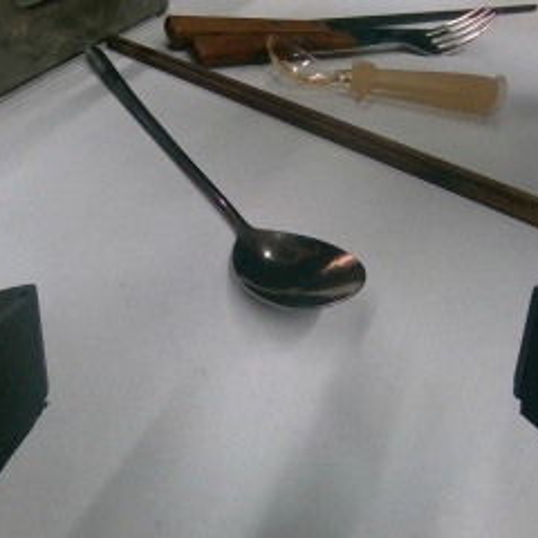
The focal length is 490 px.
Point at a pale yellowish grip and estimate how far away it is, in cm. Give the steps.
Pixel: (471, 95)
Endpoints: (350, 82), (503, 97)
Size in the image = sqrt((503 - 350)^2 + (97 - 82)^2) = 154 px
True size: about 8.2 cm
Distance = focal length * true size / size in the image = 490 * 8.2 / 154 = 26.1 cm
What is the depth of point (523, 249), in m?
0.201
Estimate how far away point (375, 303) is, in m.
0.171
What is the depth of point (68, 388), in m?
0.135
